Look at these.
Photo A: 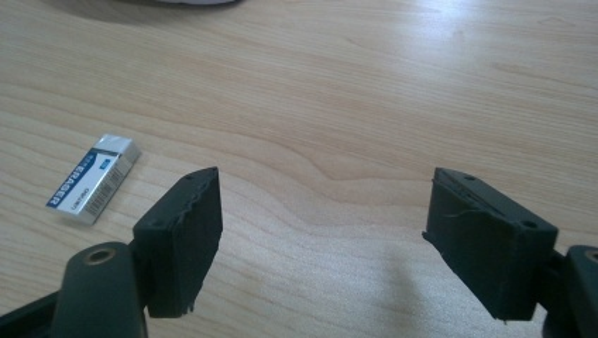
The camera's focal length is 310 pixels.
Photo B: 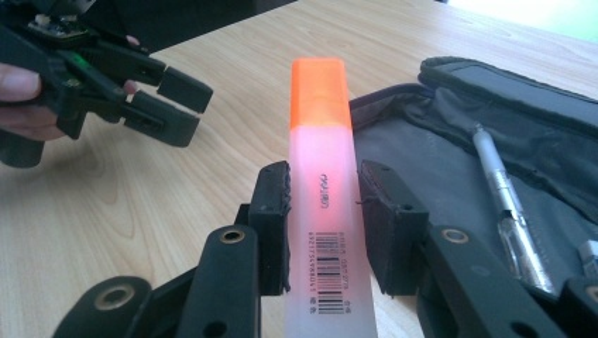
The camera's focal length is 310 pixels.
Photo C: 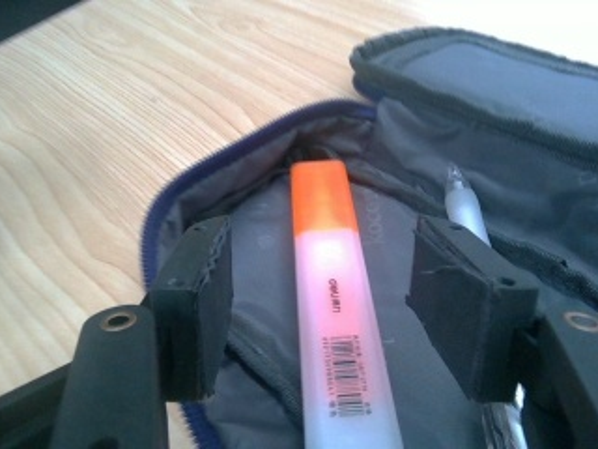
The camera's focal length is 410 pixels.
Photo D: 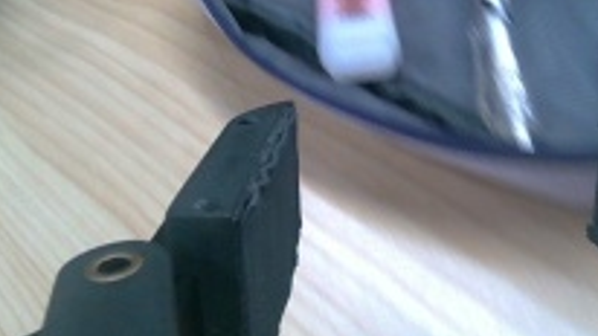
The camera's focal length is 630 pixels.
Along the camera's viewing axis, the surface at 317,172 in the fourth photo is 205 mm out.
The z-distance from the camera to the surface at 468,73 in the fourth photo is 205 mm.
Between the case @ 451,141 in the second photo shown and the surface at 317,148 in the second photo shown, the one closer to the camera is the surface at 317,148 in the second photo shown.
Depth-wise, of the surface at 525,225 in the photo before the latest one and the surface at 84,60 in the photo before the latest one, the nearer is the surface at 525,225 in the photo before the latest one.
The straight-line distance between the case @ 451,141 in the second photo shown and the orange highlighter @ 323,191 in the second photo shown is 190 mm.
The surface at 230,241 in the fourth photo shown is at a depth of 73 mm.
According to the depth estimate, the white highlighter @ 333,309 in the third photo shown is 128 mm from the camera.
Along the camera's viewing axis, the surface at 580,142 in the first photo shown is 150 mm out.
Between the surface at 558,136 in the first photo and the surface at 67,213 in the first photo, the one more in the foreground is the surface at 67,213 in the first photo.
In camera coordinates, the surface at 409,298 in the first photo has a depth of 114 mm.
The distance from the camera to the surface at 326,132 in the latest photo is 214 mm.
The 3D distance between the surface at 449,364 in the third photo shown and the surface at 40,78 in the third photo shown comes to 327 mm.
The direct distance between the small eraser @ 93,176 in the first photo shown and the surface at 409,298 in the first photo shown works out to 144 mm.
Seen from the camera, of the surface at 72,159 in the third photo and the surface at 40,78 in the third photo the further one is the surface at 40,78 in the third photo.
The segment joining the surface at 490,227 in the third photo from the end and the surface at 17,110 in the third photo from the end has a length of 304 mm.
